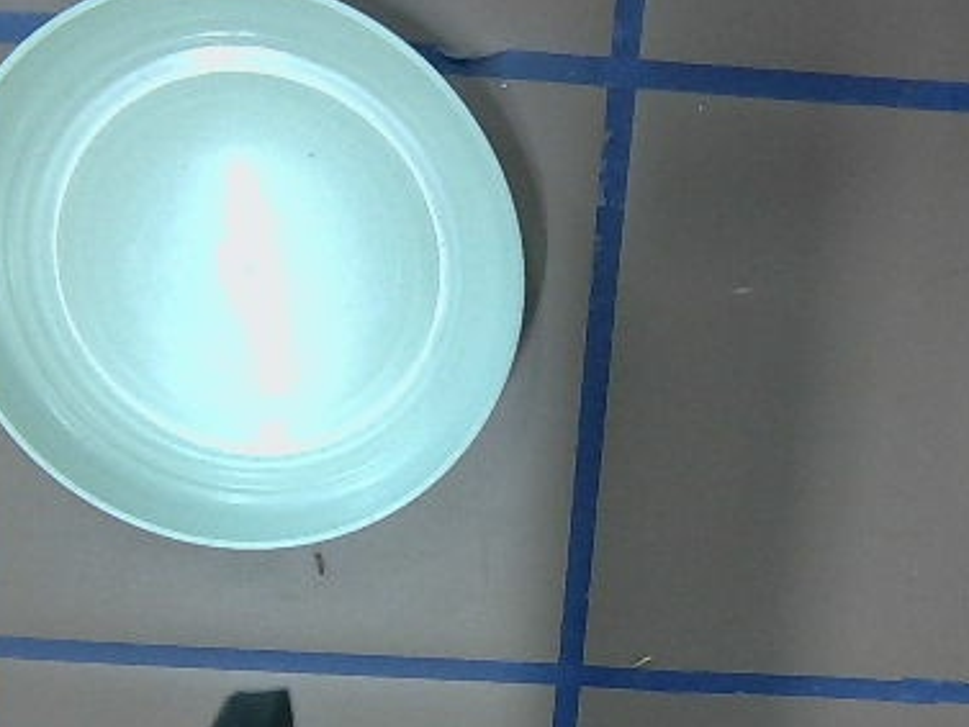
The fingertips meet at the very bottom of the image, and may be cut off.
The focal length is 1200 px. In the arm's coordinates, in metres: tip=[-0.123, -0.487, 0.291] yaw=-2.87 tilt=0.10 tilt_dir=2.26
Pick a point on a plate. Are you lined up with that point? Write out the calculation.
Plate: pixel (230, 258)
Where the gripper would land: (582, 289)
Offset right in the image ≈ -0.124 m
Offset up in the image ≈ 0.016 m
Image right, in the arm's axes = (cos(yaw), sin(yaw)) = (cos(-2.87), sin(-2.87)) = (-0.963, -0.268)
Image up, in the arm's axes = (-sin(yaw), cos(yaw)) = (0.268, -0.963)
Move = offset right × image right + offset up × image up = -0.124 × (-0.963, -0.268) + 0.016 × (0.268, -0.963) = (0.124, 0.018) m
New position = tip + move = (-0.123, -0.487) + (0.124, 0.018) = (0.001, -0.469) m
Distance to move = √(0.124² + 0.018²) = 0.125 m
Lined up (within 0.02 m)? 0.125 ≥ 0.02, so no
